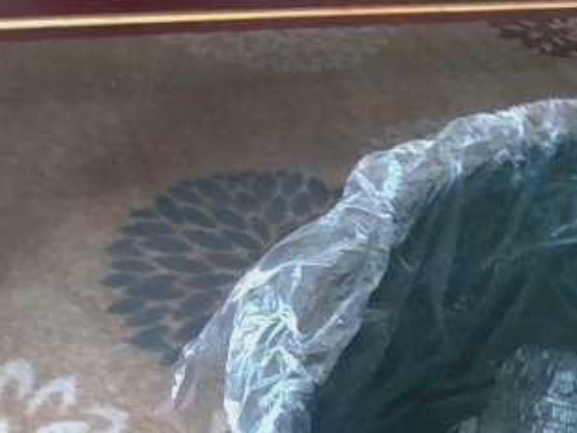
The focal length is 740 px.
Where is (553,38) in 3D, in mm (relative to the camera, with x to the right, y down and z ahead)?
(480, -320, 1418)

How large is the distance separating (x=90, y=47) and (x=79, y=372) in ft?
2.117

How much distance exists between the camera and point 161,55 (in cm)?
115.6

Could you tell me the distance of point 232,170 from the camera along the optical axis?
937 millimetres

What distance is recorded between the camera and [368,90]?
1160mm

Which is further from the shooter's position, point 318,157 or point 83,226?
point 318,157

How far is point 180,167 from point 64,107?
202 mm

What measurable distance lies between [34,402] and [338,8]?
408 mm

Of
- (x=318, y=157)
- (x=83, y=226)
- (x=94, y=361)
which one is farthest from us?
(x=318, y=157)

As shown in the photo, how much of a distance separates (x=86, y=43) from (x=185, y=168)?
35.4cm

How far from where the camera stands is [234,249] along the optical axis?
2.688 ft

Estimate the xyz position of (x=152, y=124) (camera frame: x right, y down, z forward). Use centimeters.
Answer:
(-18.3, -12.2, 99.7)

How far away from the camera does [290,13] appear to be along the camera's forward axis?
54.8 cm

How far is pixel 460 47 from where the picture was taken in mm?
1332

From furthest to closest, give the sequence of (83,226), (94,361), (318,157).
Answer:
(318,157), (83,226), (94,361)

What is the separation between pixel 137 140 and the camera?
96.0 cm

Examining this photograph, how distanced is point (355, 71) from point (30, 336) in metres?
0.715

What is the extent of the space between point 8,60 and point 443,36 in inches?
29.17

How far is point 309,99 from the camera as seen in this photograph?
3.639 ft

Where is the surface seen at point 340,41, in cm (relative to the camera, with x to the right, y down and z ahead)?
(8.5, -28.9, 128.1)

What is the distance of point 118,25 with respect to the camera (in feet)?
1.654

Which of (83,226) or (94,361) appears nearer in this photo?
(94,361)
